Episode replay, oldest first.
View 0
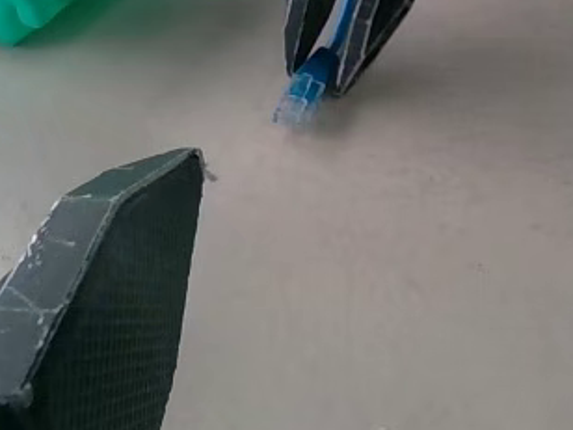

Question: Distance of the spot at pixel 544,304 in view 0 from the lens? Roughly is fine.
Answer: 194 mm.

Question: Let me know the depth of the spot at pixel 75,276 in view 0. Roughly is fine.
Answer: 69 mm.

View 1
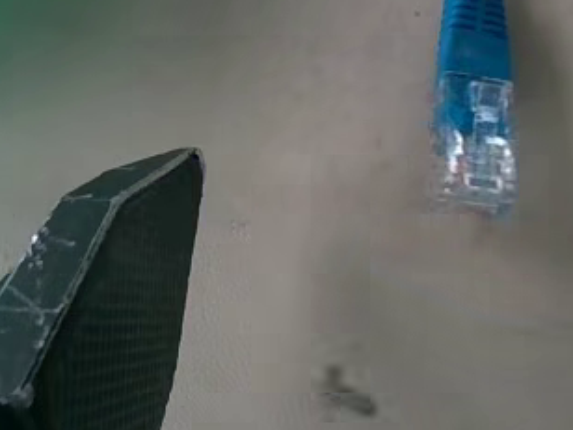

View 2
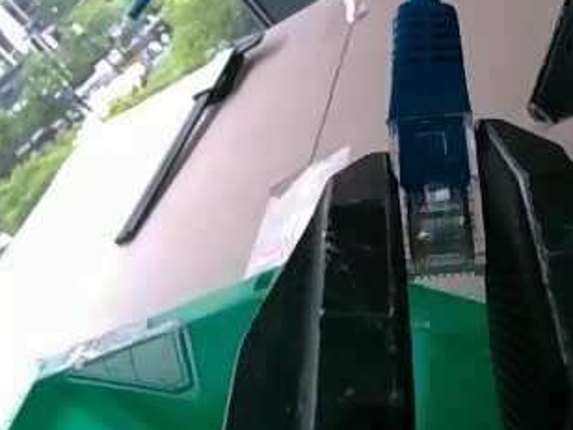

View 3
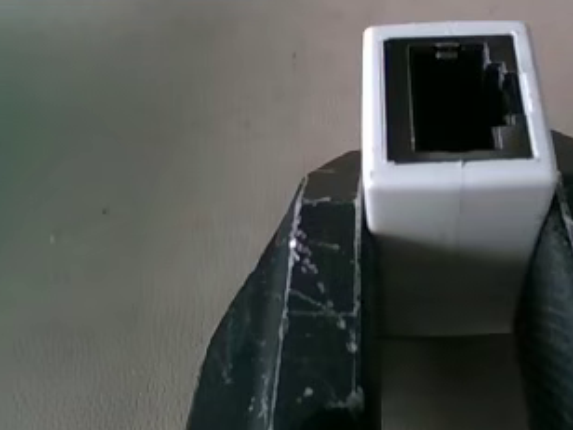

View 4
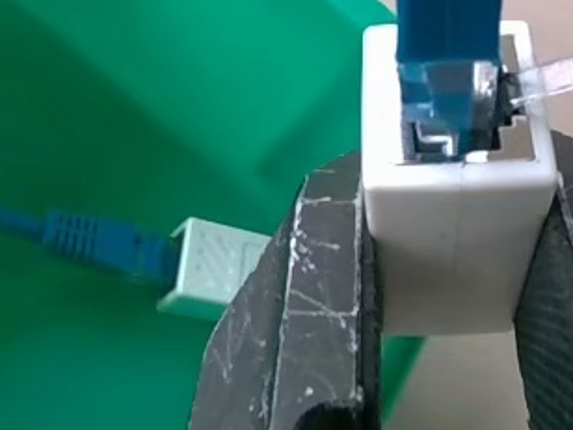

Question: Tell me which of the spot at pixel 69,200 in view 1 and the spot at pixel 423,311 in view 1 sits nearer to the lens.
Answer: The spot at pixel 69,200 in view 1.

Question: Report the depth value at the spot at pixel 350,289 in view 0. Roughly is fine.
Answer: 200 mm.

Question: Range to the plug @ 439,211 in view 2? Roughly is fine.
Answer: 92 mm.

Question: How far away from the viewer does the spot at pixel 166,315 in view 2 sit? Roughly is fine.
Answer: 284 mm.

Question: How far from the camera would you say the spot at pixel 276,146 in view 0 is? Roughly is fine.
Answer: 237 mm.

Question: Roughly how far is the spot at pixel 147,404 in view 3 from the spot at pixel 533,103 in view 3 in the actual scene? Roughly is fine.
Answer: 58 mm.

